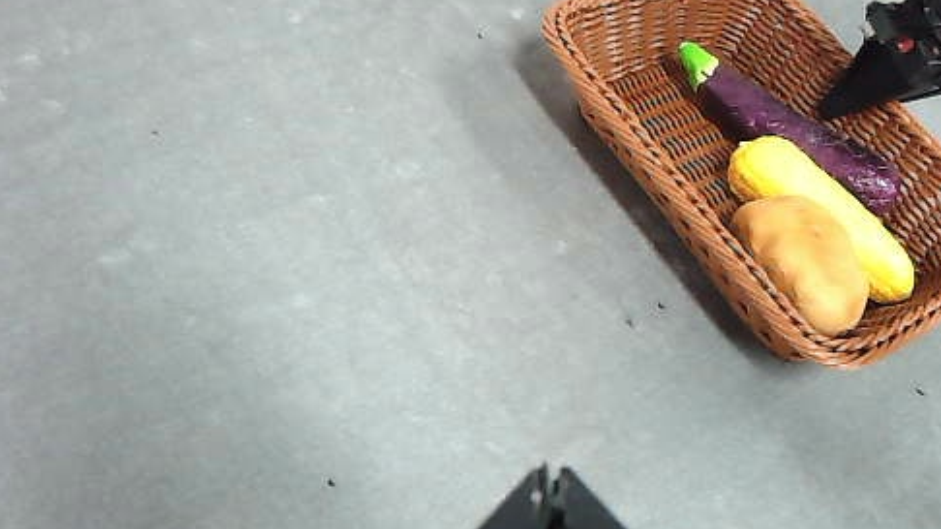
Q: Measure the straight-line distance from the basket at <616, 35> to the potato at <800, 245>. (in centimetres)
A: Around 20.4 centimetres, point to point.
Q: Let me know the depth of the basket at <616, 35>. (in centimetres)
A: It's 58.6 centimetres away.
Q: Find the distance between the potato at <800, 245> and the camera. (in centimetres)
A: Around 48.1 centimetres.
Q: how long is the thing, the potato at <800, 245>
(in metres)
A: It comes to about 0.086 metres.
